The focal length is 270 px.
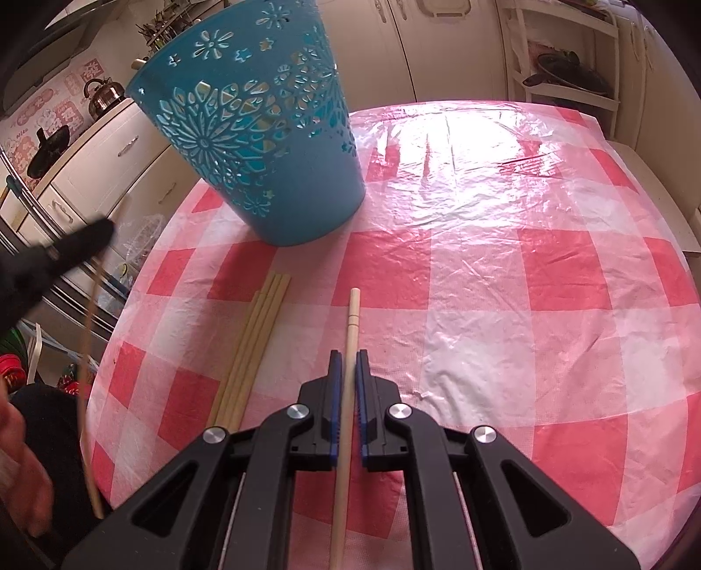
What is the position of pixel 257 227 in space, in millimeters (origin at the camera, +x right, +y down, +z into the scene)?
(-67, -48, 182)

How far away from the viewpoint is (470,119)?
218 mm

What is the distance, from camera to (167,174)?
100.3 cm

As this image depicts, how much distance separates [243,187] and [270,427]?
13.0 centimetres

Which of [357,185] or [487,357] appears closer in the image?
[487,357]

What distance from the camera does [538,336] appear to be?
0.349 feet

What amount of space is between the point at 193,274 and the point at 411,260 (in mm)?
188

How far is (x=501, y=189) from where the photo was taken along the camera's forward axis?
0.161 metres

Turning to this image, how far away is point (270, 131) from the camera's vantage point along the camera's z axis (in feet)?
0.373

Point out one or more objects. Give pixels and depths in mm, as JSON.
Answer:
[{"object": "blue basket", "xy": [259, 132], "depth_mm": 112}, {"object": "red-and-white checked plastic cloth", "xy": [482, 272], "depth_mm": 135}, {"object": "single chopstick", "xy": [351, 342], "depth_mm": 135}, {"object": "pale chopstick", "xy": [353, 316], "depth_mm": 143}]

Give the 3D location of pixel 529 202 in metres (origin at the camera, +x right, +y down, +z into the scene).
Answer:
(0.122, -0.063, 0.147)

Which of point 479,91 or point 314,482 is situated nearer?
point 314,482

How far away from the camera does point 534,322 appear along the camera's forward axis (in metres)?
0.111

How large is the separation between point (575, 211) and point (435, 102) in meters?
0.222

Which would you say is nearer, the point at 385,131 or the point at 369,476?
the point at 369,476

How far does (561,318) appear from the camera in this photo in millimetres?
106

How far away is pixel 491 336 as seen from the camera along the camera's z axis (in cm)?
11.6
